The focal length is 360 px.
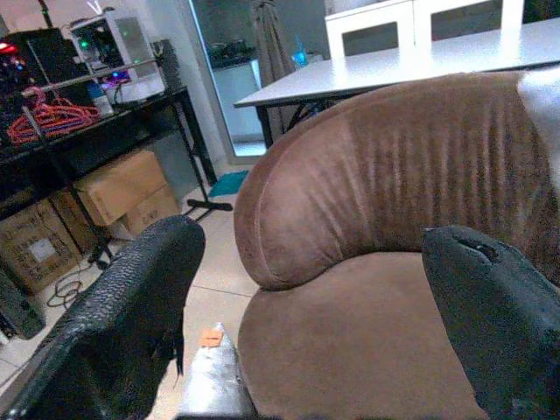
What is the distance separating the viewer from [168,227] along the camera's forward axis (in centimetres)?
8.9

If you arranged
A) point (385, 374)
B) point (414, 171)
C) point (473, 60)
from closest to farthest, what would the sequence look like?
point (385, 374) → point (414, 171) → point (473, 60)

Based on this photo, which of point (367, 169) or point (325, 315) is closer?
point (325, 315)

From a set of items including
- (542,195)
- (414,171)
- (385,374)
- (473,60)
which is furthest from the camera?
(473,60)

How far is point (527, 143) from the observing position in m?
0.680

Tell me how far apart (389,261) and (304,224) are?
0.225 metres

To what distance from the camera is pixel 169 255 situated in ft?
0.263

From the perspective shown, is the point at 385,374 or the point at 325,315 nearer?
the point at 385,374

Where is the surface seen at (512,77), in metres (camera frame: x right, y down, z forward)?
(0.466, -0.271, 0.730)

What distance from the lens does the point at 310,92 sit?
3.489ft

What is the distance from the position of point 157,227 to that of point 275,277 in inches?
29.51

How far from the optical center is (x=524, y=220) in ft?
2.291

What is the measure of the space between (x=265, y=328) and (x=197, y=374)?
158mm

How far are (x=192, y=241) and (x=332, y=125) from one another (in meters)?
0.808

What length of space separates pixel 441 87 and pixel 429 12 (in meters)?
0.777

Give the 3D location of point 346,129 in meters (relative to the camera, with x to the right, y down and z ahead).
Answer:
(0.147, -0.192, 0.853)

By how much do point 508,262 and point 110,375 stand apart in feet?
0.262

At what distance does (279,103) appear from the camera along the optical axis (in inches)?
43.73

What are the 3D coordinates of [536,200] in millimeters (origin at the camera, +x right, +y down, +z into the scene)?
(478, -17, 676)

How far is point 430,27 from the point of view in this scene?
4.556 ft

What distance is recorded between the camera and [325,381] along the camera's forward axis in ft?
1.943

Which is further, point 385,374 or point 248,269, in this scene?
point 248,269

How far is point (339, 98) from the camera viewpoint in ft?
3.307
